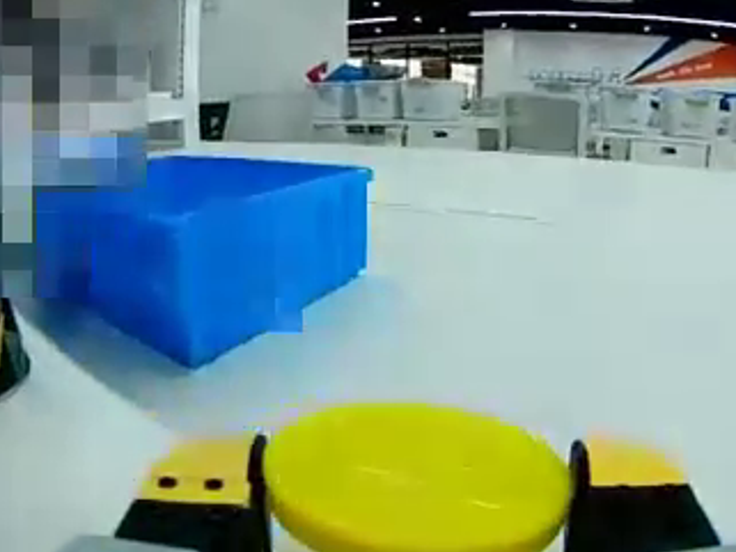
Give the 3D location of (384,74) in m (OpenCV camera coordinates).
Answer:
(0.084, -1.201, 2.720)

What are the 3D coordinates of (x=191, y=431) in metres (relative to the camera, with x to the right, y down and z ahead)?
(-0.070, 0.063, 0.175)

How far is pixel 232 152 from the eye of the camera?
3.751ft

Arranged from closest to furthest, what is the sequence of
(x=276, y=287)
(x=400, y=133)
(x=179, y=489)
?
(x=179, y=489)
(x=276, y=287)
(x=400, y=133)

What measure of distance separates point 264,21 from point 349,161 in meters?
2.255

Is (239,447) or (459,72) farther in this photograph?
(459,72)

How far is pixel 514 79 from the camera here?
512.2 centimetres

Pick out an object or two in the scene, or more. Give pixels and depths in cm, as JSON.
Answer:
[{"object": "round yellow lid", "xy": [416, 486], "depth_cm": 9.0}, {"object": "blue box", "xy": [207, 248], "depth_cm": 20.5}]

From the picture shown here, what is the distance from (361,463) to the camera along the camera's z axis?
98 millimetres

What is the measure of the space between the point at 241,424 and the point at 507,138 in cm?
235.7

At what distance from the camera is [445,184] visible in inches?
26.46

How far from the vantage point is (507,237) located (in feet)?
1.375

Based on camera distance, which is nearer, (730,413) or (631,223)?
(730,413)

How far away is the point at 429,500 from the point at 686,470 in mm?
114

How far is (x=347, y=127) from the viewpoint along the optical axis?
2.780m

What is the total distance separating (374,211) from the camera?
51.3cm

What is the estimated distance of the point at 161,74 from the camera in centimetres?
122.5

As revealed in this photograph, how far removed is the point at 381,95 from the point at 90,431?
2.693m
